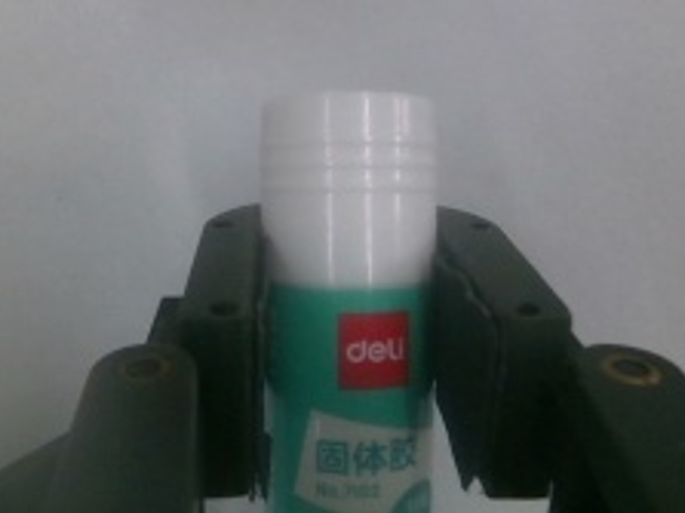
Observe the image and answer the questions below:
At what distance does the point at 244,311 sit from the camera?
0.07m

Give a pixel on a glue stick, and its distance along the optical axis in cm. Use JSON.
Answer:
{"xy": [348, 360], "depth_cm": 8.0}

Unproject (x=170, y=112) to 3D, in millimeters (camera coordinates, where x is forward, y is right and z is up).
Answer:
(138, -37, 31)

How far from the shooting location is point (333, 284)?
8.0 centimetres

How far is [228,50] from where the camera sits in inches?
5.56

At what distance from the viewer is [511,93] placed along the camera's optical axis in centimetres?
15.0

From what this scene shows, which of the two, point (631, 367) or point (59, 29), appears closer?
point (631, 367)

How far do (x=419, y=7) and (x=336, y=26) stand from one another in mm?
20

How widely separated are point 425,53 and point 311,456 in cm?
9.9

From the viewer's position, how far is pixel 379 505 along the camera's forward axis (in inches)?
3.19

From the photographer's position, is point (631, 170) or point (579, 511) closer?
point (579, 511)

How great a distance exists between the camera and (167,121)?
0.450 ft

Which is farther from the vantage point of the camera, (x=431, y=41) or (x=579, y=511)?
(x=431, y=41)

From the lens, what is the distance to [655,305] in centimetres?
14.8

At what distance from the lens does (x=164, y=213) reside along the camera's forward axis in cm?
13.5

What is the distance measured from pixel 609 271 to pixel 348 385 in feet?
0.29

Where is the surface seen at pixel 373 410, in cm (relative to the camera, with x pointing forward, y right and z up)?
(8.1, 0.3, -1.8)

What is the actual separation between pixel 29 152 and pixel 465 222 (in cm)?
9.2
